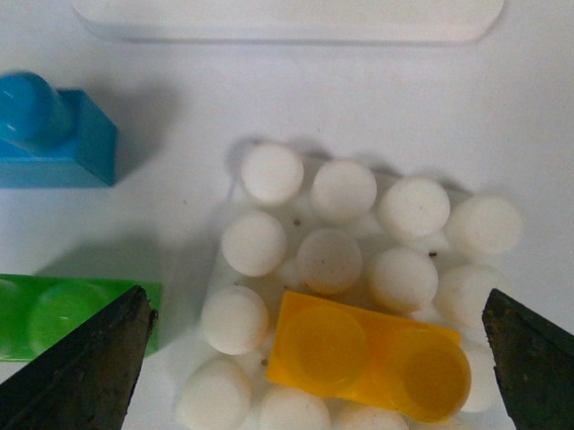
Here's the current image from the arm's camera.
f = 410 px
Camera distance of the blue brick near <32, 131> (centimeters)? -> approx. 14.0 centimetres
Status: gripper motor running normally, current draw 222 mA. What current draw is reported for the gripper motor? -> The reported current draw is 222 mA.
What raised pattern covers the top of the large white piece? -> Rows of round studs
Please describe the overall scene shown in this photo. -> Several colourful toy building bricks rest on a pale surface, viewed from above. An orange brick sits on a larger white studded piece between two dark gripper fingers, while a blue brick and a green brick lie to the left. Part of a white object with rounded corners is visible along the top edge.
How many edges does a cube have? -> A cube has twelve edges.
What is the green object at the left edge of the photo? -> It is a green toy building brick.
Say the depth of the spot at <422, 38>. [centimeters] -> approx. 21.3 centimetres
depth check: the yellow block near <365, 356> vs the spot at <300, 25>, which is farther -> the spot at <300, 25>
